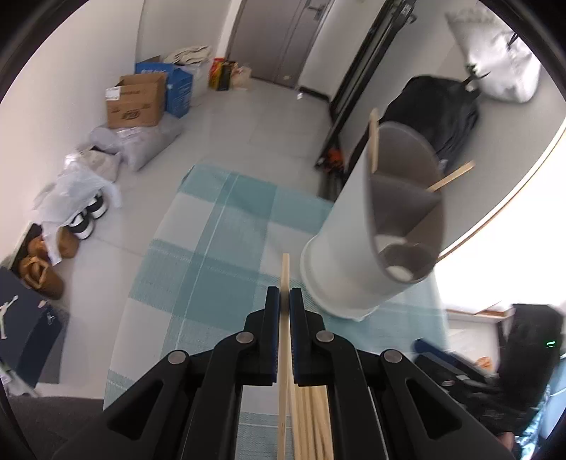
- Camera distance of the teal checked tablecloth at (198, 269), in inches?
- Estimated at 8.3 in.
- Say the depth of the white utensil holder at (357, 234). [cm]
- Maybe 15.1 cm.
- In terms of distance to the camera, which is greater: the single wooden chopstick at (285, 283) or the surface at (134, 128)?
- Probably the surface at (134, 128).
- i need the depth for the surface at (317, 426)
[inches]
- About 6.0 in from the camera.
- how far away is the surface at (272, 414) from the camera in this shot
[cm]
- Estimated at 15.3 cm.
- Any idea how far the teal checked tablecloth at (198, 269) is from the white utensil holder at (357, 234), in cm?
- Approximately 15.7 cm.
